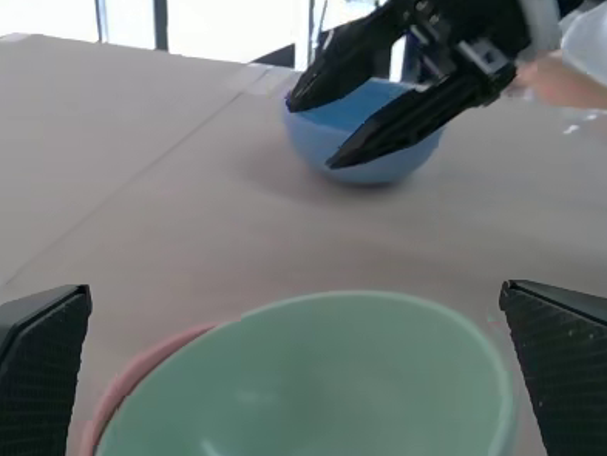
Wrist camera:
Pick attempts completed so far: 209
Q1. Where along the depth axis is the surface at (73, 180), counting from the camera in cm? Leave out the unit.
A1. 48.6

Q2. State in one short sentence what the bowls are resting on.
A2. The bowls are on a pale tabletop.

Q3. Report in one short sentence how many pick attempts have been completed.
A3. 209 pick attempts have been completed.

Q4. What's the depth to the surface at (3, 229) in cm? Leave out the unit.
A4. 41.2

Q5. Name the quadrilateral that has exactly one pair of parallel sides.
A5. A trapezoid (trapezium in British English)

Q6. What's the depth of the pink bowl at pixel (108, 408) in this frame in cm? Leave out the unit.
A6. 21.3

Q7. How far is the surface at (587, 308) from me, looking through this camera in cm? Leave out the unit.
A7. 8.5

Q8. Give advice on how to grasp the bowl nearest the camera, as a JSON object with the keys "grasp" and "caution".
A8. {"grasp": "pinch the rim with one finger inside and one outside", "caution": "avoid catching the other rim right beside it"}

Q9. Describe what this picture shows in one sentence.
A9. A wrist or gripper camera looks across a pale tabletop at several coloured bowls, with another black two-fingered gripper reaching in from the upper right.

